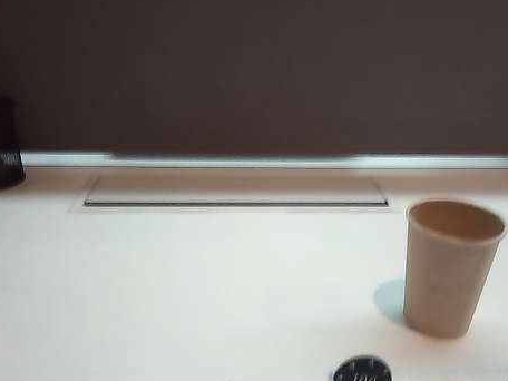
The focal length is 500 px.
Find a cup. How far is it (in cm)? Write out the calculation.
Position in the image: (446, 282)
Edges: (415, 329), (464, 203)
Apparent size = sqrt((464 - 415)^2 + (329 - 203)^2) = 135 px
Real size ≈ 11.0 cm
Distance = focal length * real size / apparent size = 500 * 11.0 / 135 = 40.7 cm
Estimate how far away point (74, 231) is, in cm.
53.9
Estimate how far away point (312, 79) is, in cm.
67.3
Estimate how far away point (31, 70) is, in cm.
63.7
